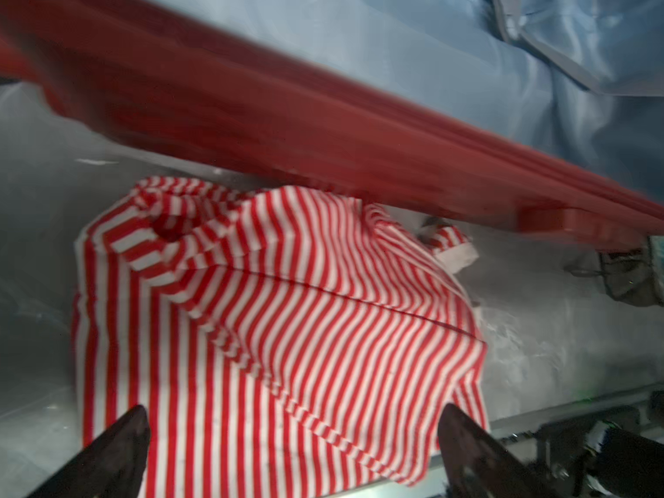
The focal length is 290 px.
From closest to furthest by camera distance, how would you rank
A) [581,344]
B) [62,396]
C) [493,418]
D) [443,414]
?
[443,414] < [62,396] < [493,418] < [581,344]

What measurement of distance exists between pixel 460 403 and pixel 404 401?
5.1 cm

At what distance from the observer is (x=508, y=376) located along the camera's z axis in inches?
11.91

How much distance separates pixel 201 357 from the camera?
0.526 feet

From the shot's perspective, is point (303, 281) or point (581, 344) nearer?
point (303, 281)

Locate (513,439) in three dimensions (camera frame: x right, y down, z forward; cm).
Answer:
(17.2, 17.2, 29.9)

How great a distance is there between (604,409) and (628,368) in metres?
0.080

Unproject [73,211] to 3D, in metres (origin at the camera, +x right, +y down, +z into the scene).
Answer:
(-0.135, -0.018, 0.137)

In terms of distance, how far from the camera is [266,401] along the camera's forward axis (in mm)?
176

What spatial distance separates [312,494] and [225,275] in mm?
149

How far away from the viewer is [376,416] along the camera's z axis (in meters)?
0.204

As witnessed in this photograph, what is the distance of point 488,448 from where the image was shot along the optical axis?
0.075m

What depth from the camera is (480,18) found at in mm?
291

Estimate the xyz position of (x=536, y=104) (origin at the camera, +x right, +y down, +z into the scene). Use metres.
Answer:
(0.194, -0.129, 0.309)

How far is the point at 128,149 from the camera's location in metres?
0.151

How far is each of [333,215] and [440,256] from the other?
9.8 cm

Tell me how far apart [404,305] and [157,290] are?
0.507 ft

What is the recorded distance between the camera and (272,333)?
0.561 feet

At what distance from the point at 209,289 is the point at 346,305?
3.37 inches

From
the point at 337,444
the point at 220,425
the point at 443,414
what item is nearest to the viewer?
the point at 443,414

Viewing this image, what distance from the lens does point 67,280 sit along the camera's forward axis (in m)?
0.135

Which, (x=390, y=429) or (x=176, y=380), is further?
(x=390, y=429)
